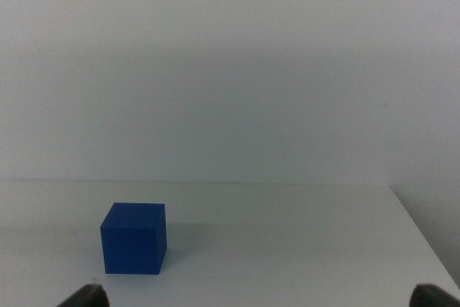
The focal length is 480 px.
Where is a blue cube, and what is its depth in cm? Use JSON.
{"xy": [134, 224], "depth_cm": 44.1}
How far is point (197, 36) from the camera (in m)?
0.58
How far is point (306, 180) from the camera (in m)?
0.66
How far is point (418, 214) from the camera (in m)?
0.68
